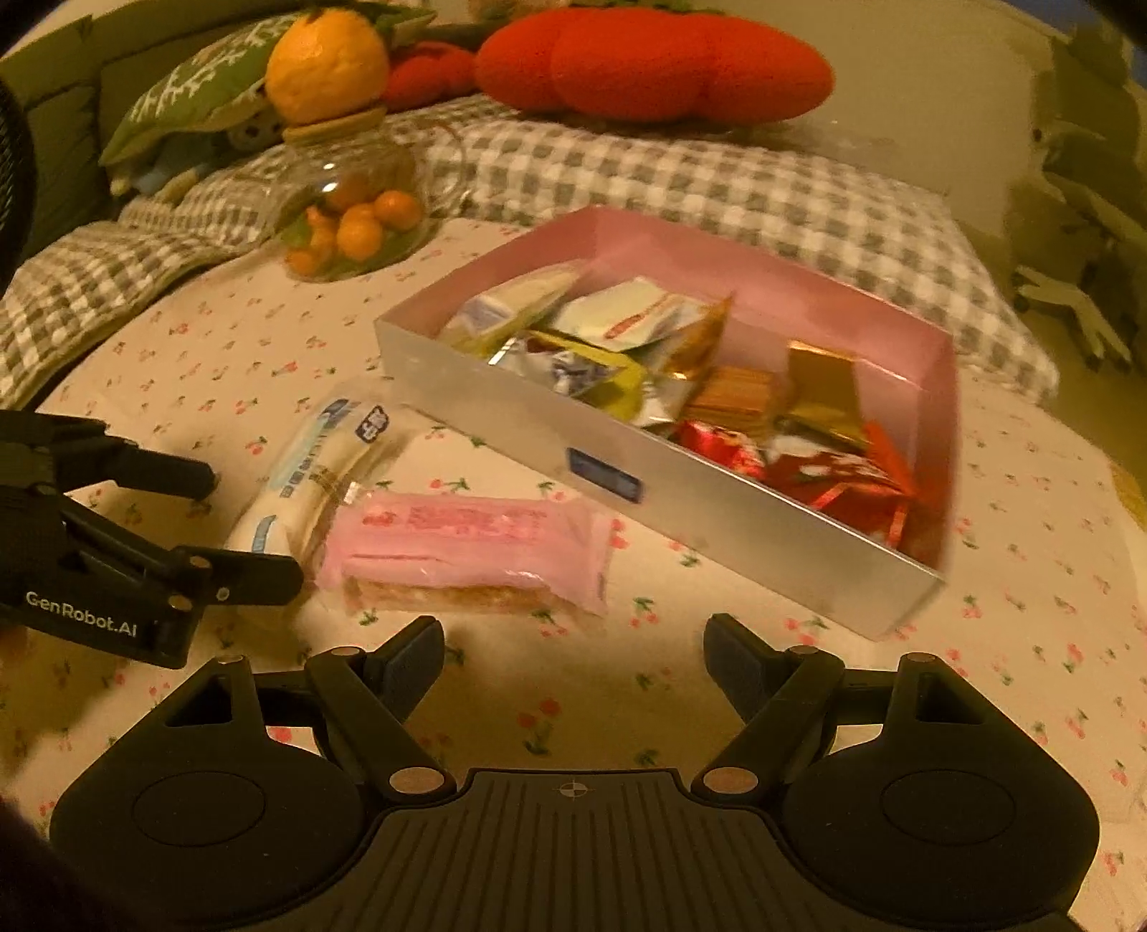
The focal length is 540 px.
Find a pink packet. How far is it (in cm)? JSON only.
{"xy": [428, 542], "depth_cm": 17.0}
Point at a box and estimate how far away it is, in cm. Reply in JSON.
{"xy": [730, 519], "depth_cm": 17.8}
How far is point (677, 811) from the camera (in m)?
0.051
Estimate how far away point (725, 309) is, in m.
0.193
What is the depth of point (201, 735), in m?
0.056
